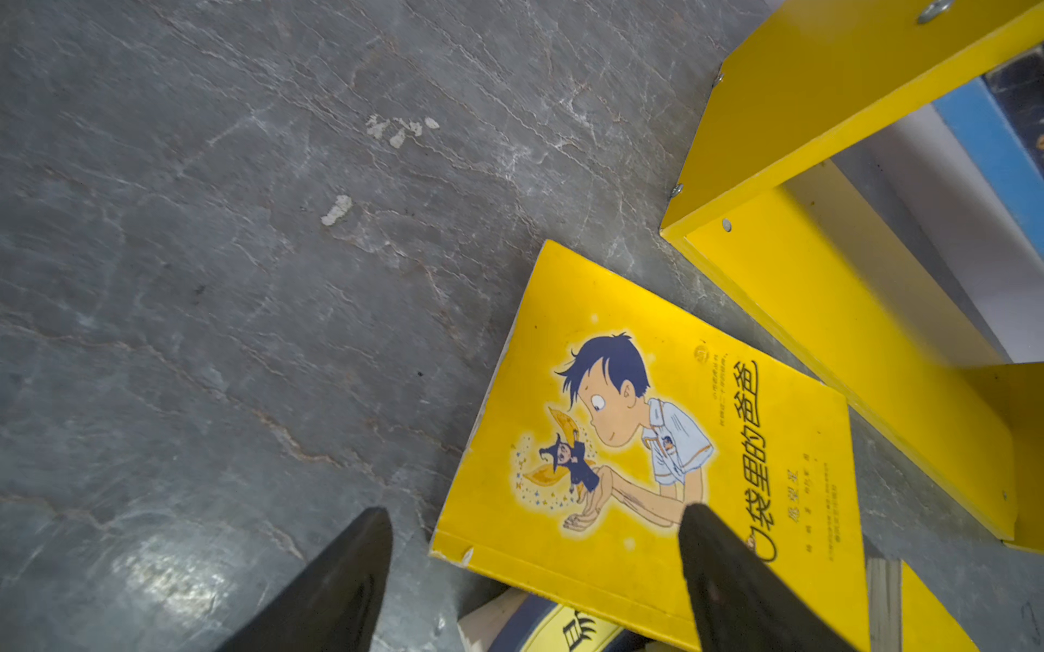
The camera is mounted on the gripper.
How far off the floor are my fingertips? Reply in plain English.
The tips are 0.084 m up.
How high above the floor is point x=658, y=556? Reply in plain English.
It's 0.033 m up.
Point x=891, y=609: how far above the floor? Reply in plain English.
It's 0.043 m up.
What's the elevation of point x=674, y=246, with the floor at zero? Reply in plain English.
Its height is 0.000 m.
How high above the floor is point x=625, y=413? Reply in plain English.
It's 0.025 m up.
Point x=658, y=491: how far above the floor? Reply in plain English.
It's 0.031 m up.
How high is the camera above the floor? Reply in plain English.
The camera is at 0.179 m.
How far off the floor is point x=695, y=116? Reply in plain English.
Its height is 0.000 m.
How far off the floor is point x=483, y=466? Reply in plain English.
It's 0.017 m up.
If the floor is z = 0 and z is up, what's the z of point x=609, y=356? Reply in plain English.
Its height is 0.023 m.
